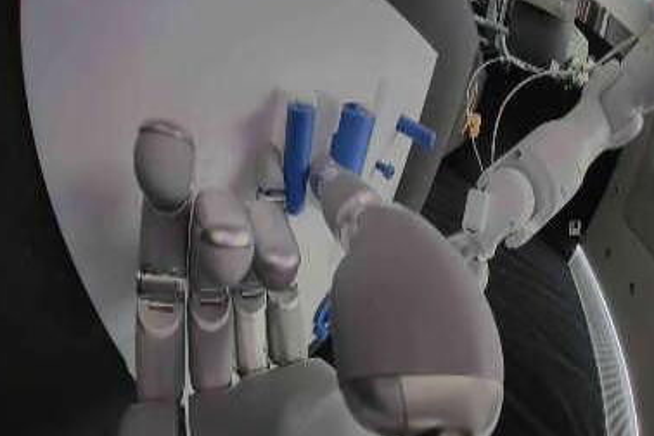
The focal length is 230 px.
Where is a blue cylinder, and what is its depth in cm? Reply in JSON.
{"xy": [350, 146], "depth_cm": 14.2}
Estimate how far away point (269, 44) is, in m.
0.101
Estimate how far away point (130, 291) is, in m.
0.101
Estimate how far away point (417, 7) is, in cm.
18.3
